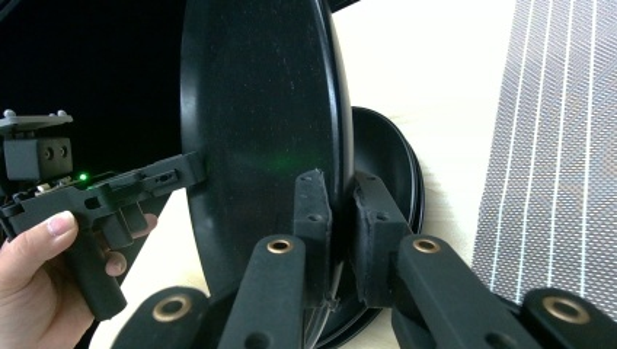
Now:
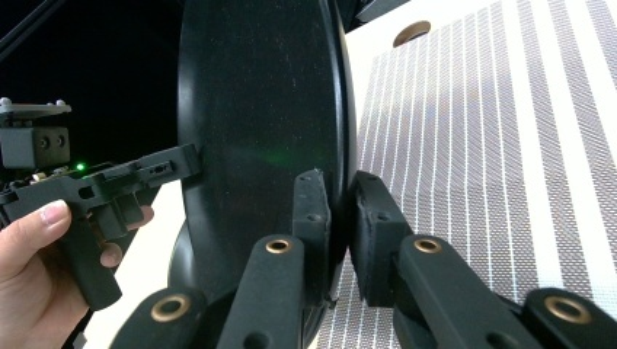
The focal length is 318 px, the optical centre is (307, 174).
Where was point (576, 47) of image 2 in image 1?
out of view
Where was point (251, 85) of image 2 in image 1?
moved
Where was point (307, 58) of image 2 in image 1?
moved
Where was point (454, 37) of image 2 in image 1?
out of view
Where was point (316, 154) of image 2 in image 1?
moved
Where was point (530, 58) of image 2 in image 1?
out of view
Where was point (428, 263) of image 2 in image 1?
on the gripper
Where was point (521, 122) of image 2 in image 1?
out of view
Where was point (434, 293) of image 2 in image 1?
on the gripper
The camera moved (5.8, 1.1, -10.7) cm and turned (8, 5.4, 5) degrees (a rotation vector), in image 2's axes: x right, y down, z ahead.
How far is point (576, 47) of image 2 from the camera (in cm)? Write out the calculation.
Match in image 1: out of view, so can't triangulate
Estimated depth ≈ 24.6 cm
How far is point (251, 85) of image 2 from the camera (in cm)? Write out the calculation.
Match in image 1: it moved, so can't triangulate
Estimated depth ≈ 18.8 cm
